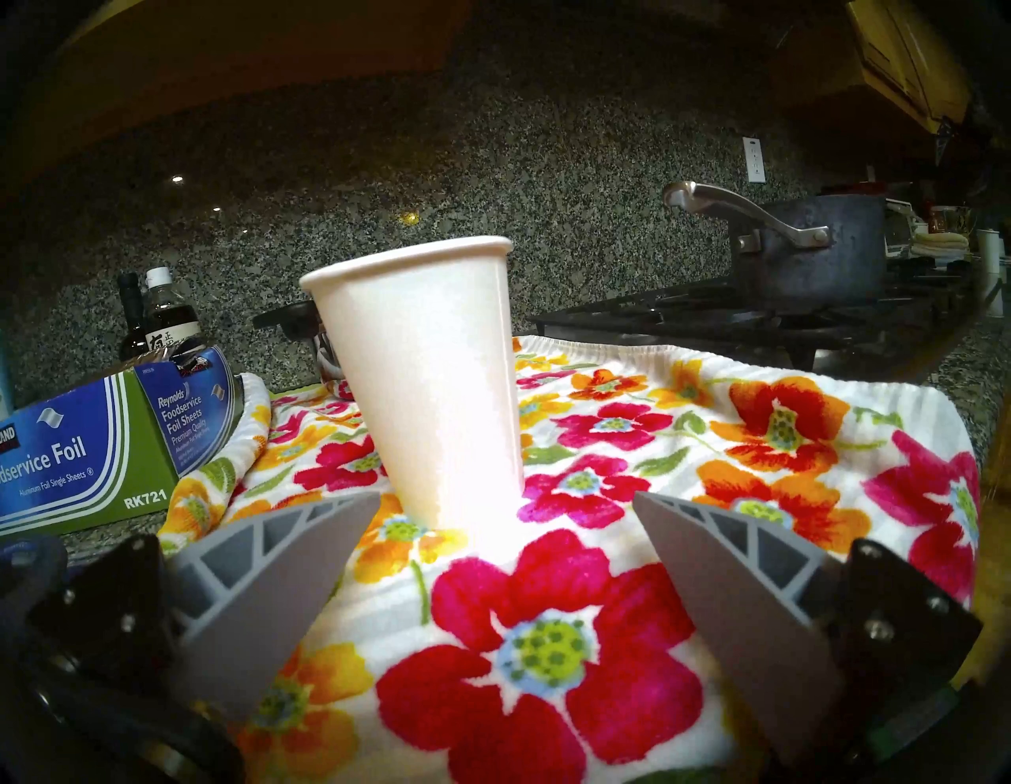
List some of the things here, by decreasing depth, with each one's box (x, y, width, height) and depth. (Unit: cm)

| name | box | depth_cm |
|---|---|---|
| white wall outlet | [743, 137, 23, 46] | 84.2 |
| dark glass bottle | [117, 272, 31, 89] | 41.9 |
| bottle with white cap | [145, 267, 57, 83] | 40.4 |
| dark metal saucepan | [663, 181, 223, 130] | 27.8 |
| white paper cup | [300, 236, 223, 294] | 12.4 |
| floral towel | [222, 337, 757, 445] | 9.2 |

